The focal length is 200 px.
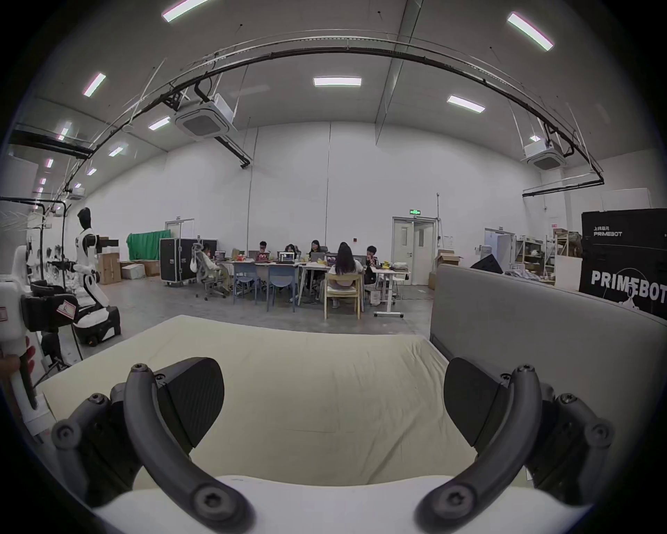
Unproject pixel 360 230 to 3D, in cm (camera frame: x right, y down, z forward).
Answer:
(83.6, -113.2, 602.2)

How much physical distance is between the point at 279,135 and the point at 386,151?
375.1cm

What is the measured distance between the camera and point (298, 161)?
5864mm

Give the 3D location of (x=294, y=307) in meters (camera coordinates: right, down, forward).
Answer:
(-0.689, 0.704, 3.376)

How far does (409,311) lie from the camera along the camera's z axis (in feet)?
11.63

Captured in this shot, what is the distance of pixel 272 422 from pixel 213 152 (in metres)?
8.53

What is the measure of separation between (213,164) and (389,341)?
8.08 metres

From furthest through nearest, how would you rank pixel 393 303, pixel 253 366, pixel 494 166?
pixel 494 166, pixel 393 303, pixel 253 366

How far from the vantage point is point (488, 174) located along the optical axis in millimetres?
5606

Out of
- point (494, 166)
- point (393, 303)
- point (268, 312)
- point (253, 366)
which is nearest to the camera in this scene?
point (253, 366)

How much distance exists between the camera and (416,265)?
6.20m

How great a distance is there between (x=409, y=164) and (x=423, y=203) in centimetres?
141.0

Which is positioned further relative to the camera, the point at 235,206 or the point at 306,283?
the point at 235,206

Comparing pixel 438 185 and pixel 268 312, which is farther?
pixel 438 185

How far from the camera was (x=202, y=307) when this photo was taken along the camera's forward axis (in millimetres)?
3114

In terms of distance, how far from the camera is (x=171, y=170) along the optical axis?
5.96 metres

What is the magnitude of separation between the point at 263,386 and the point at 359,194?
6008 mm

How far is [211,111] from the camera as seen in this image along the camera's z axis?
7.113 feet

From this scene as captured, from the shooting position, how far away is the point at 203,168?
594.6 centimetres

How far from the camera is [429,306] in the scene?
152.57 inches

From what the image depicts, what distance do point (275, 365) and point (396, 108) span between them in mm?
6981

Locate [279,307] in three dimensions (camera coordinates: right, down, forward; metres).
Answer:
(-1.003, 0.737, 3.526)

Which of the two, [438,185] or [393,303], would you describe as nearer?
[393,303]
